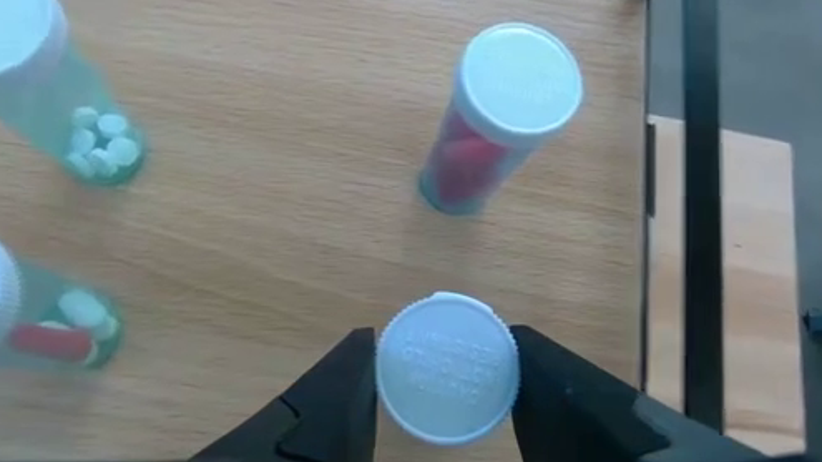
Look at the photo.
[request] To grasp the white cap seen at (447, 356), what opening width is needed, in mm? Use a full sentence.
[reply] In reality, the white cap seen at (447, 356) is 26 mm wide.
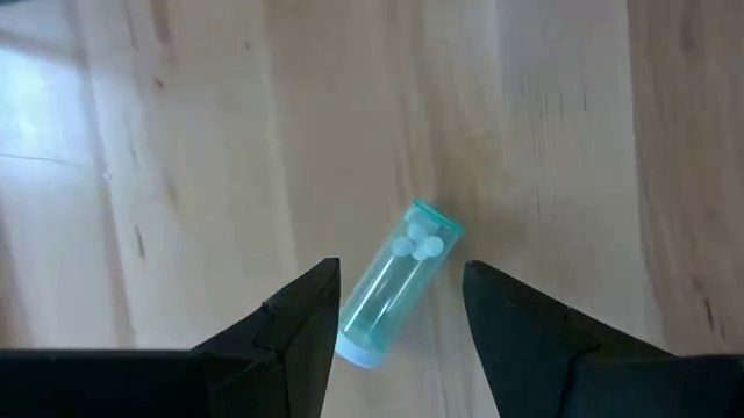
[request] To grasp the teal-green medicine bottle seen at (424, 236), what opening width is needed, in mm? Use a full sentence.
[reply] In reality, the teal-green medicine bottle seen at (424, 236) is 23 mm wide.
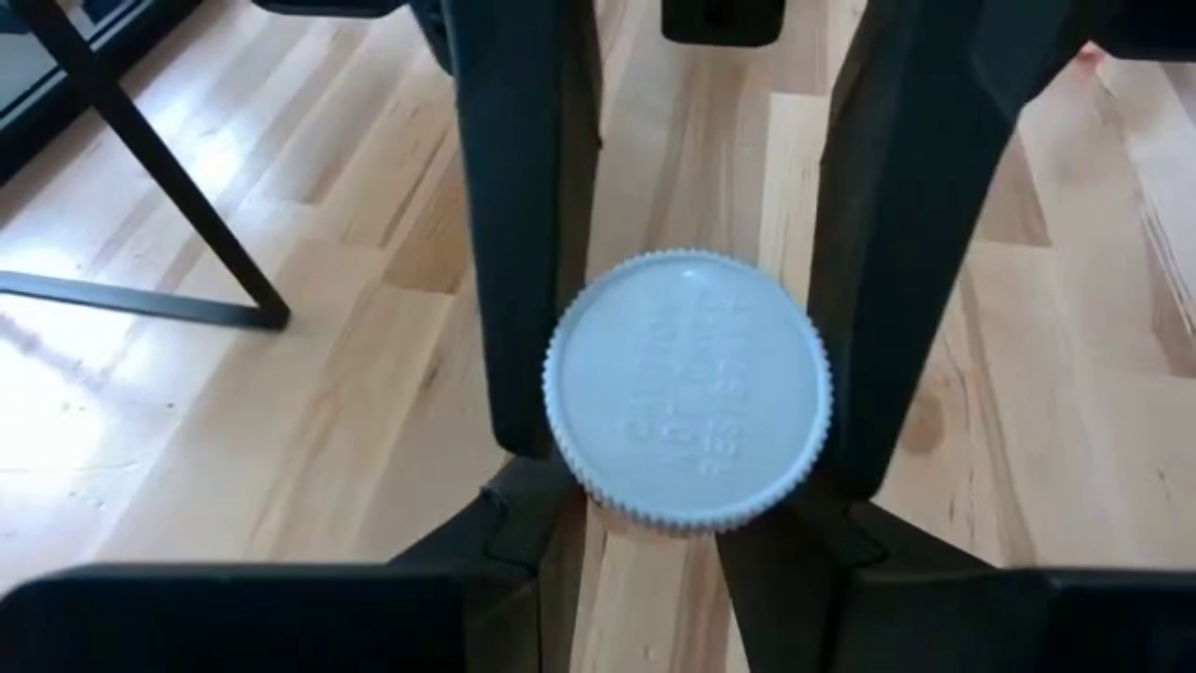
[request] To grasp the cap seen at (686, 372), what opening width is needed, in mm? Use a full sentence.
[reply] In reality, the cap seen at (686, 372) is 31 mm wide.
